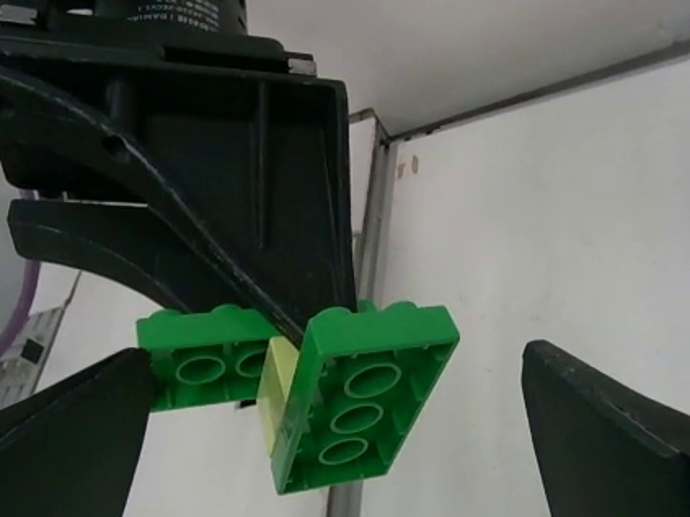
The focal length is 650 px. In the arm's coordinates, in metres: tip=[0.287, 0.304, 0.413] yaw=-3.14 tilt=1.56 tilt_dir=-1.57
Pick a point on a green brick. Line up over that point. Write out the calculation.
Green brick: at (372, 362)
Where the gripper would land: (336, 357)
Error right in the picture ≈ 0.011 m
Error up in the picture ≈ -0.006 m
Picture right, in the arm's axes = (cos(yaw), sin(yaw)) = (cos(-3.14), sin(-3.14)) = (-1.000, -0.002)
Picture up, in the arm's axes = (-sin(yaw), cos(yaw)) = (0.002, -1.000)
Move = error right × picture right + error up × picture up = 0.011 × (-1.000, -0.002) + (-0.006) × (0.002, -1.000) = (-0.011, 0.006) m
Goal = tip + move = (0.287, 0.304) + (-0.011, 0.006) = (0.276, 0.310) m
Distance to move = √((-0.011)² + 0.006²) = 0.013 m
Lined up already (within 0.02 m)? 0.013 < 0.02, so yes
